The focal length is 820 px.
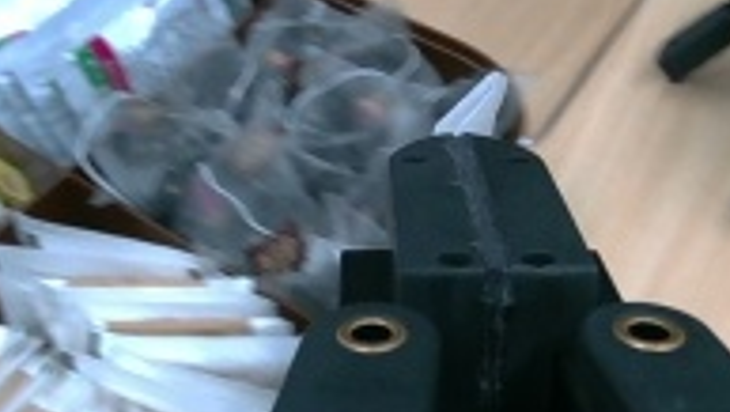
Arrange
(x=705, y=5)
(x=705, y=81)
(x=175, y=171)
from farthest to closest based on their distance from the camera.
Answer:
(x=705, y=5)
(x=705, y=81)
(x=175, y=171)

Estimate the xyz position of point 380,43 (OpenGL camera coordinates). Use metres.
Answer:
(0.006, 0.060, -0.306)

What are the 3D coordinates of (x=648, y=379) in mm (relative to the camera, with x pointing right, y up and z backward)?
(25, -15, -70)

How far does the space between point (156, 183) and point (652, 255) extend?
0.199 meters

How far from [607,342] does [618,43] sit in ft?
1.207

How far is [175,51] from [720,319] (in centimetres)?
23.8

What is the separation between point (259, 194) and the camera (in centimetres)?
26.2

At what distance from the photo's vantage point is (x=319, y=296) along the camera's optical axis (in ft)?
0.827

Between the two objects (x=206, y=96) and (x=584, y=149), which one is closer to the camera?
(x=206, y=96)

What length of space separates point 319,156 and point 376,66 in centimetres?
4.9

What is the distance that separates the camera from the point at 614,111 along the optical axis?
0.386m

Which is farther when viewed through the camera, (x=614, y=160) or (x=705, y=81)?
(x=705, y=81)

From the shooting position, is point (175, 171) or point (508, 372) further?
point (175, 171)

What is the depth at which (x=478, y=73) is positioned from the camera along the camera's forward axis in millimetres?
305

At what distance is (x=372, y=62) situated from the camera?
1.000 feet

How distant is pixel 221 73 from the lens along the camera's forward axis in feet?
1.001

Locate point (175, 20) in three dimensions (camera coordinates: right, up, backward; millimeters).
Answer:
(-72, 71, -319)

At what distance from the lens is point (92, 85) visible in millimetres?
298

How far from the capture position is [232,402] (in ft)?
0.773

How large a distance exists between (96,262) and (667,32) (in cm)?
31.0

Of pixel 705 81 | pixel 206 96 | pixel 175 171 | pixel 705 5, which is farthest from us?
pixel 705 5

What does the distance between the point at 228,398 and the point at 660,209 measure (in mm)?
209

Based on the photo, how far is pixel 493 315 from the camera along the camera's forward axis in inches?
3.46
